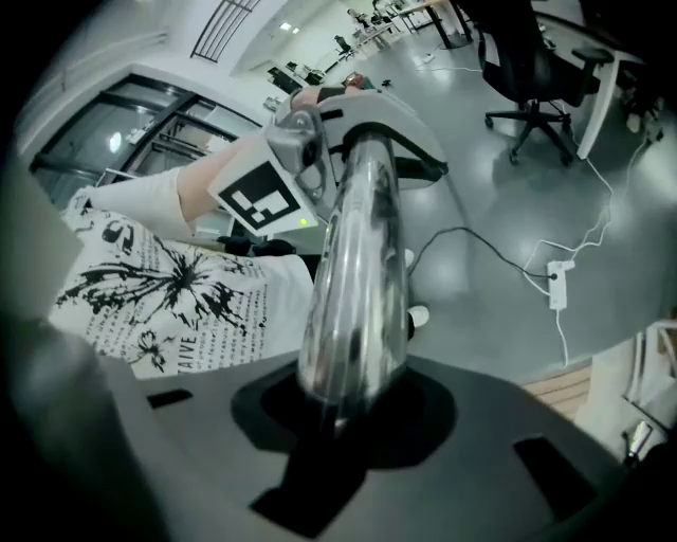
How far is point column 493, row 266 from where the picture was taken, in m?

0.660 m

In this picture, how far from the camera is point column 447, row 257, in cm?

83.4 cm

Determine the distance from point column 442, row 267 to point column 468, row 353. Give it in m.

0.498 m

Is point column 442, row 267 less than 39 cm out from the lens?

no

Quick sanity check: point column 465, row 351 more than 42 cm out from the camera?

yes

